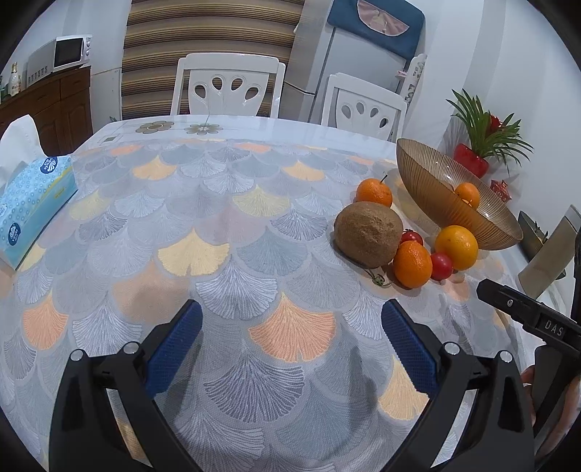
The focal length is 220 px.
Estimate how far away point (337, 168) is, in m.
0.32
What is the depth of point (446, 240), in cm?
20.2
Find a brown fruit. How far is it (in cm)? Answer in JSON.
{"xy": [367, 233], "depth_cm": 16.8}
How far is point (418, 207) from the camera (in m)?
0.30
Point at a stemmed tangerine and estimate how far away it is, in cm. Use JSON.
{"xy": [374, 192], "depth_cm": 23.5}
